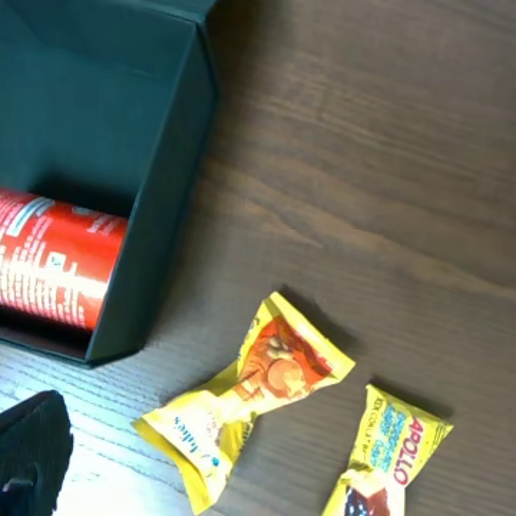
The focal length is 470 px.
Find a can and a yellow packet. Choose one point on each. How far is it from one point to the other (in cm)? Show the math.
Can: pixel (15, 250), depth: about 23.0 cm
Yellow packet: pixel (288, 363), depth: about 26.3 cm
Difference across the image: about 15.0 cm
Depth difference = 26.3 - 23.0 = 3.3 cm
Straight-line distance = sqrt(difference across the image^2 + depth difference^2) = sqrt(15.0^2 + 3.3^2) = 15.4 cm
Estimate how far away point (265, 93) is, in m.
0.320
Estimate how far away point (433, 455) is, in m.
0.292
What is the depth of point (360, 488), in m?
0.265
